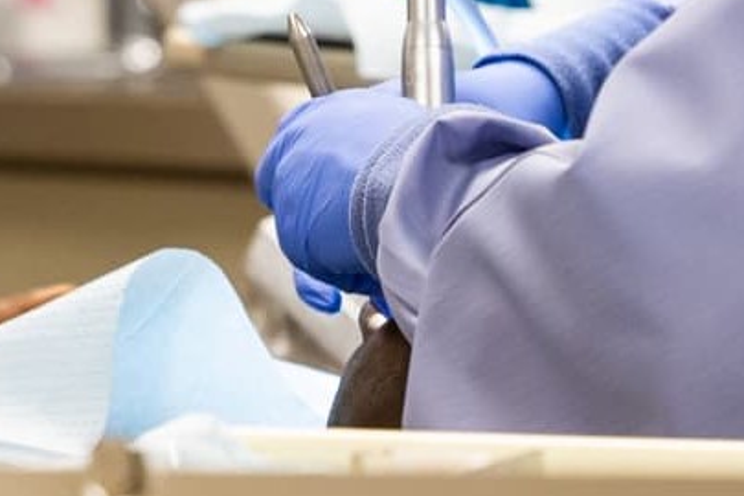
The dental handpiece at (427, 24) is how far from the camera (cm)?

176 cm.

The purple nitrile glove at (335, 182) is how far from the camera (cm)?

164 cm.

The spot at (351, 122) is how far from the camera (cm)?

167 cm.

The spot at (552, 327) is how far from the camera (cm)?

154 cm.

